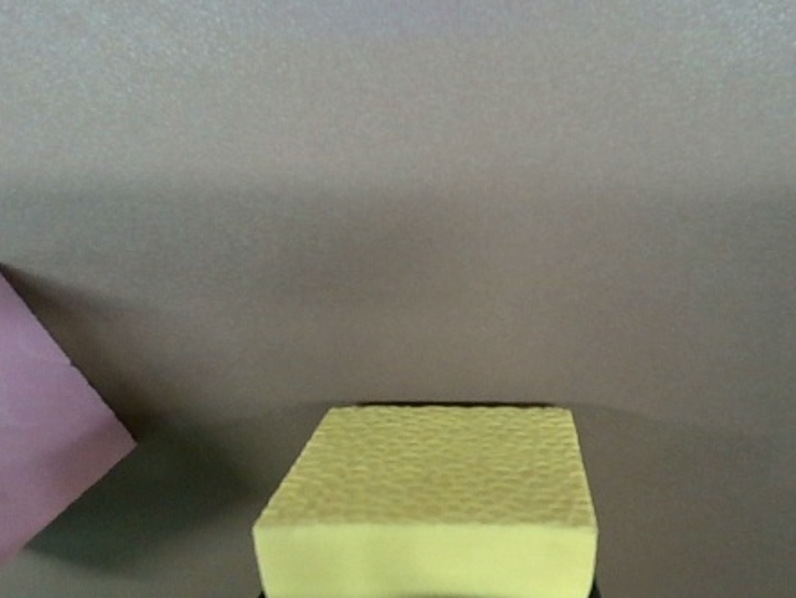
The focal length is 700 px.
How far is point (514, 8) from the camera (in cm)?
14.9
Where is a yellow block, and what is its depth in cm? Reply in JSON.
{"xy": [427, 534], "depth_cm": 11.7}
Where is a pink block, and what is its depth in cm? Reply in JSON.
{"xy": [6, 431], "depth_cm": 15.0}
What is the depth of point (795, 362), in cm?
17.2
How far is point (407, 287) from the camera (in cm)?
16.9
